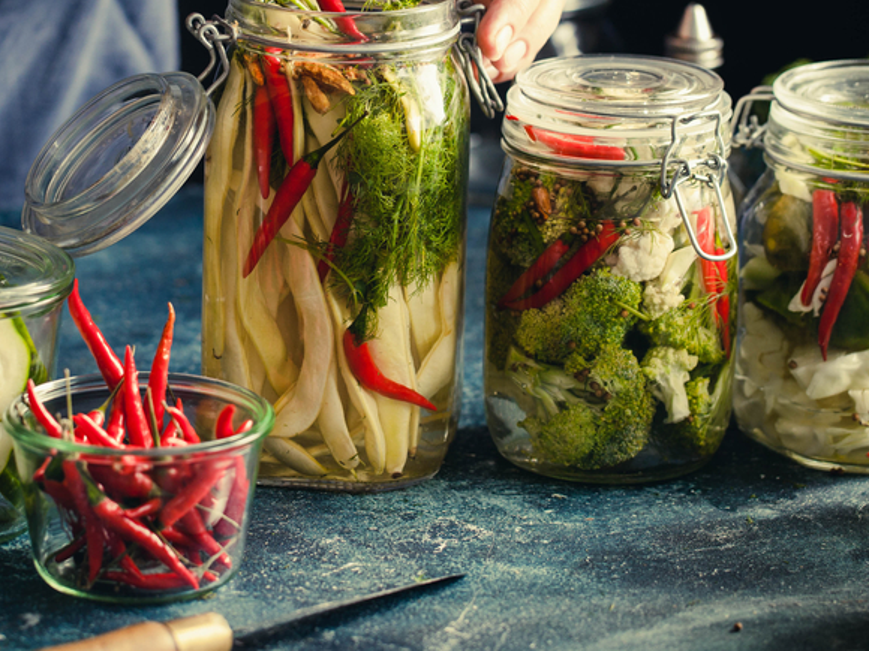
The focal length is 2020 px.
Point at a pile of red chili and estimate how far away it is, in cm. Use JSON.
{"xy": [140, 488], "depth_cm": 75.3}
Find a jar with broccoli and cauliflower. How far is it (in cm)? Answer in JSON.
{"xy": [612, 271], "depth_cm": 84.2}
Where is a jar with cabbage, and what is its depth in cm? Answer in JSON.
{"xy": [850, 246], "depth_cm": 87.3}
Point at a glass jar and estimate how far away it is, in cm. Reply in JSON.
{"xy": [342, 229], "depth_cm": 83.4}
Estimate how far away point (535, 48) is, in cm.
91.5
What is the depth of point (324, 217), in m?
0.837
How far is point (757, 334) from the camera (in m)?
0.906
